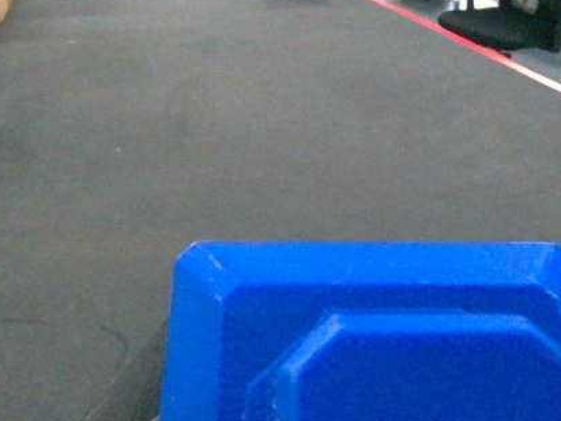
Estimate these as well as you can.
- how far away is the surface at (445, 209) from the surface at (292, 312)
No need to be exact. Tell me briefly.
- ~0.48 m
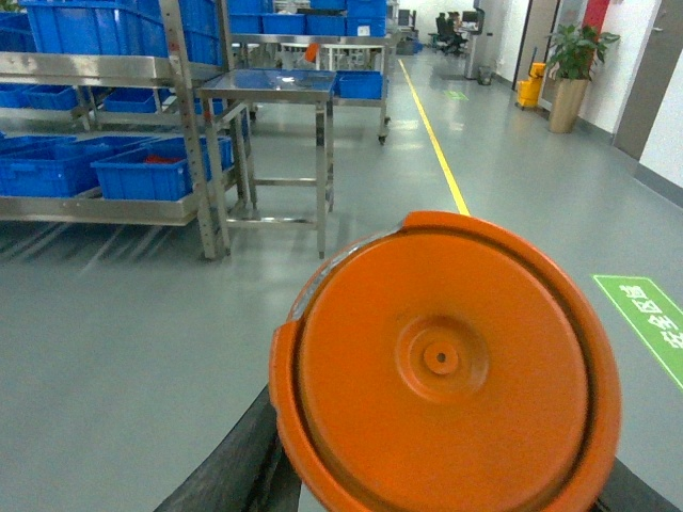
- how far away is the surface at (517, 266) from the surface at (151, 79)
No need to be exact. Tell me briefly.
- ~1.76 m
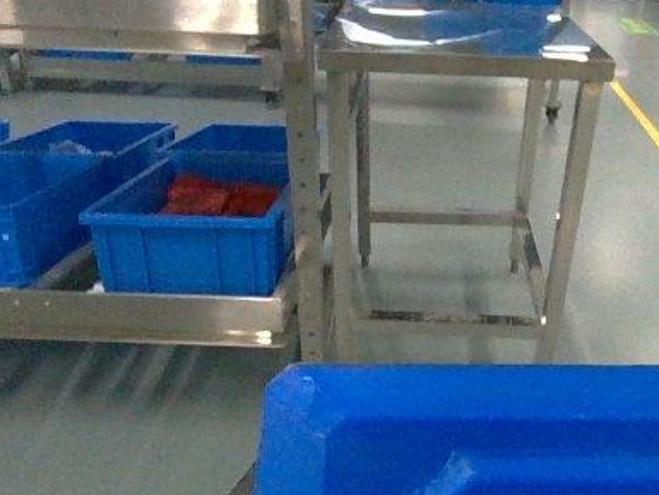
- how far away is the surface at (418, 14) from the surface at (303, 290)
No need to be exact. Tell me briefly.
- ~0.71 m
